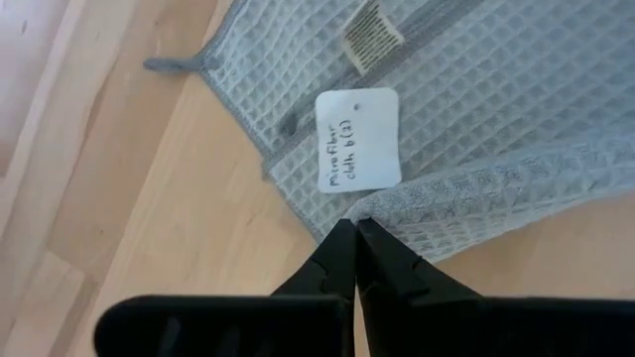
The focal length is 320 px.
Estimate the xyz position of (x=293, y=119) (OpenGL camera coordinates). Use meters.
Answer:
(-0.014, 0.031, -0.162)

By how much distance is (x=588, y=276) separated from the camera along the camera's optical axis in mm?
142

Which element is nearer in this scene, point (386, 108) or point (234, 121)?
point (386, 108)

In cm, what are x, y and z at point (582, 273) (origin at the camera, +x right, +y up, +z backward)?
(11.8, -4.1, -14.2)

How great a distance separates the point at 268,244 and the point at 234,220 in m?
0.023

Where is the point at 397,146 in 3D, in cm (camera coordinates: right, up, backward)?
(3.5, 1.6, -14.6)

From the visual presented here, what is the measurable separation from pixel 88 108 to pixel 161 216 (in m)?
0.084

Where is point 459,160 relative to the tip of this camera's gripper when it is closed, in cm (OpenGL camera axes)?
(5.2, 2.9, -3.2)

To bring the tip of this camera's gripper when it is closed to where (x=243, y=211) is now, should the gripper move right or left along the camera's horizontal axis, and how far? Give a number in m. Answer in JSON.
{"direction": "left", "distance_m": 0.052}

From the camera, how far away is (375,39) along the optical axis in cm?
15.1

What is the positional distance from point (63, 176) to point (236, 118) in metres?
0.123

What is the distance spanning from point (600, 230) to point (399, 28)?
0.128m

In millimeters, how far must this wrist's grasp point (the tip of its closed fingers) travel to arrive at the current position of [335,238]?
23

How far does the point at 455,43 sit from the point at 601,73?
0.059 meters

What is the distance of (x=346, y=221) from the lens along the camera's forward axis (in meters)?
0.103

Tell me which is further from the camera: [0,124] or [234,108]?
[0,124]

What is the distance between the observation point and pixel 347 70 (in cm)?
15.4

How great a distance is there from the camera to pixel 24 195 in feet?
0.675

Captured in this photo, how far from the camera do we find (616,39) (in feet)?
0.435

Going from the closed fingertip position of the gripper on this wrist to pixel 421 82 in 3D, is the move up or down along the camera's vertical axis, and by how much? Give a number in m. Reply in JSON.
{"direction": "up", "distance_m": 0.064}

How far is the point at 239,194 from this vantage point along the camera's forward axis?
0.577 ft

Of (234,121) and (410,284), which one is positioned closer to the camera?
(410,284)

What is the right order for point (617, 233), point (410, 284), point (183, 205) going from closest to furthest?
1. point (410, 284)
2. point (617, 233)
3. point (183, 205)

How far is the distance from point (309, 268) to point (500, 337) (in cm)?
4.2

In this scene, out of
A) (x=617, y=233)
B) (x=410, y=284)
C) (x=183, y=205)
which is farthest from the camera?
(x=183, y=205)

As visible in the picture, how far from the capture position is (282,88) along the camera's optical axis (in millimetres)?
163

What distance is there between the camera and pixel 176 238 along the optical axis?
18.3 cm
